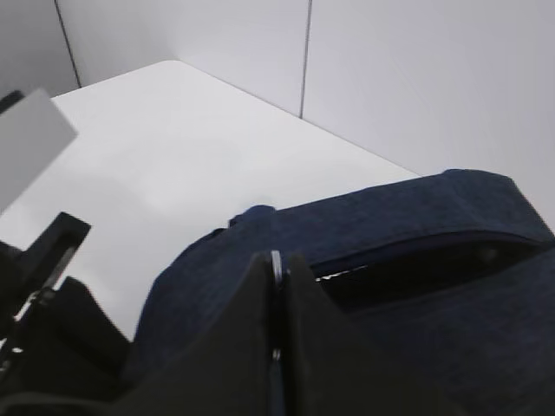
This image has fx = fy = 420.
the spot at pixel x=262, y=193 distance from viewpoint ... 55.2 cm
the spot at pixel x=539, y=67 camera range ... 41.6 cm
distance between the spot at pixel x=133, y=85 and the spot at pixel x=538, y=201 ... 65.1 cm
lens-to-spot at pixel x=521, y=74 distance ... 43.1 cm
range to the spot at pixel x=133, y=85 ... 76.2 cm
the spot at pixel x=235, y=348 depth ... 7.4 cm
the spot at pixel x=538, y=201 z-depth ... 48.9 cm
